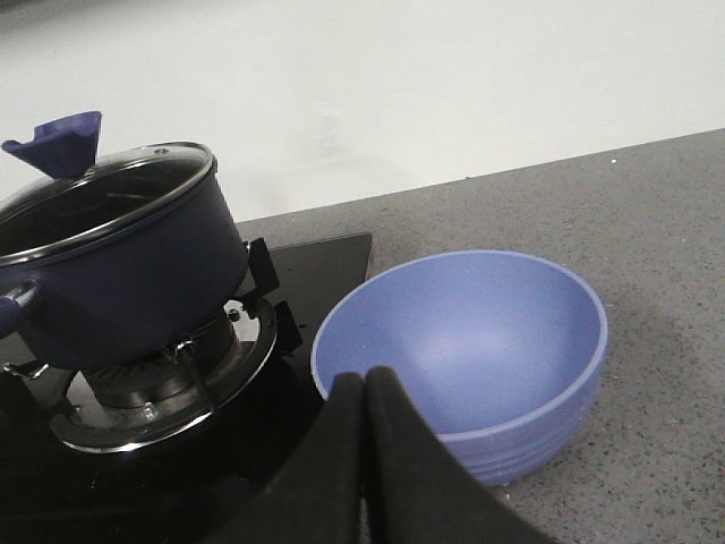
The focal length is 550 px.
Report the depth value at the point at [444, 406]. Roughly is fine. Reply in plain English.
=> The range from the camera to the point at [444, 406] is 0.33 m.
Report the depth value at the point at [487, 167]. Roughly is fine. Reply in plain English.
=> The range from the camera to the point at [487, 167] is 0.63 m.
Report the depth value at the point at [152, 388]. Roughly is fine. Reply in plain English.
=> The range from the camera to the point at [152, 388] is 0.38 m.
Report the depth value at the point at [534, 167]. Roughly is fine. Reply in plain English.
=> The range from the camera to the point at [534, 167] is 0.60 m.
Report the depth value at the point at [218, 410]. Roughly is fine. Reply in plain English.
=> The range from the camera to the point at [218, 410] is 0.37 m.
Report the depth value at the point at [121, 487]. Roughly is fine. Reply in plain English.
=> The range from the camera to the point at [121, 487] is 0.34 m.
